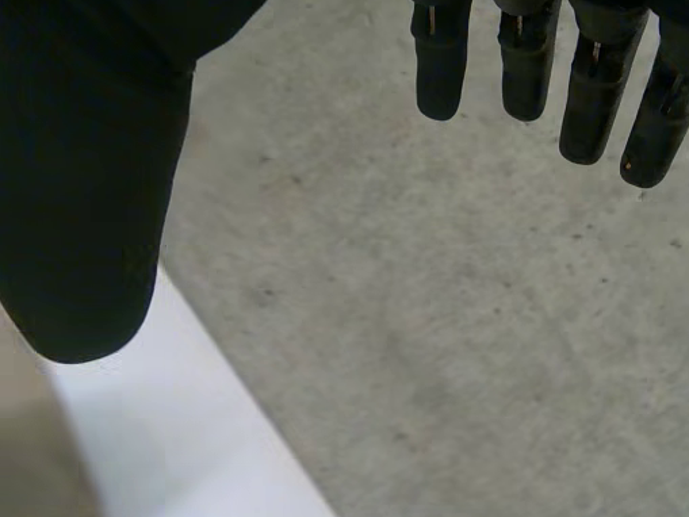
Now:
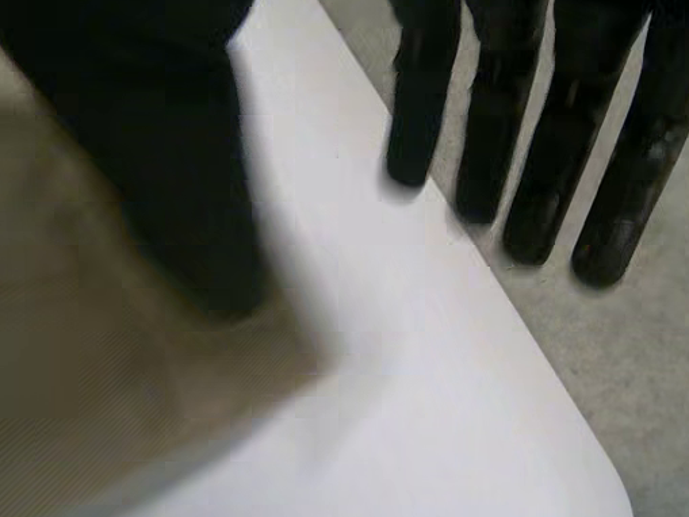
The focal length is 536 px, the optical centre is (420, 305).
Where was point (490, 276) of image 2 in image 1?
[283, 450]
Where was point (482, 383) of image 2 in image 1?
out of view
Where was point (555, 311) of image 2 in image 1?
[353, 481]
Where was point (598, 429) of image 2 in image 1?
out of view
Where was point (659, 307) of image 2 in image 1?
[451, 472]
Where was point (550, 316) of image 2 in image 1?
[348, 485]
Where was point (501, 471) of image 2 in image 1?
out of view
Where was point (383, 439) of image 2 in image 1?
out of view
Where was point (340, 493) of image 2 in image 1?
out of view
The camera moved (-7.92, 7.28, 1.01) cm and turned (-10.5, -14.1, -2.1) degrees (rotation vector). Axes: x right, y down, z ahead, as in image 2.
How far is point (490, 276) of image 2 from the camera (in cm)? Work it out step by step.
In image 1: (283, 450)
Lens distortion: small
Without the rotation = (283, 450) rotated by (10.5, 14.1, 2.1) degrees = (417, 343)
Shift in x = 417 - 490 = -73 px
Pixels from centre = 417 - 420 = -3 px
Depth = (focal length · move right - pixels from centre · move ahead) / shift = (536 · (-7.92) - (-3) · 1.01) / (-73) = (-4245.12 - (-3.03)) / (-73) = -4242.09 / (-73) = 58.1 cm
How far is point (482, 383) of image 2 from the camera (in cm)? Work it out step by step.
In image 1: out of view, so can't triangulate
Estimated depth ≈ 40.6 cm
